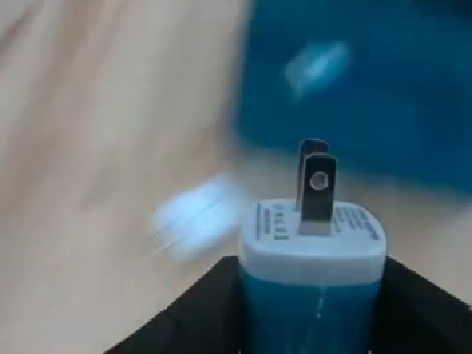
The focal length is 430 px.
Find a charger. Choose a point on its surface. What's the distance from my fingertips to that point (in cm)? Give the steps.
Where the fingertips would meet: at (306, 275), depth: about 11.0 cm
Charger: at (312, 237), depth: about 9.4 cm
Ahead = object depth - fingertip depth = 9.4 - 11.0 = -1.6 cm
Right of the fingertips: about 0.0 cm
Down from the fingertips: about -1.1 cm
Total distance = sqrt(ahead^2 + right^2 + down^2) = sqrt((-1.6)^2 + 0.0^2 + (-1.1)^2) = 1.9 cm
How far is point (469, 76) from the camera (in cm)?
45.8
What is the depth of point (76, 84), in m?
0.346
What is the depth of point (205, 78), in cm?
38.3
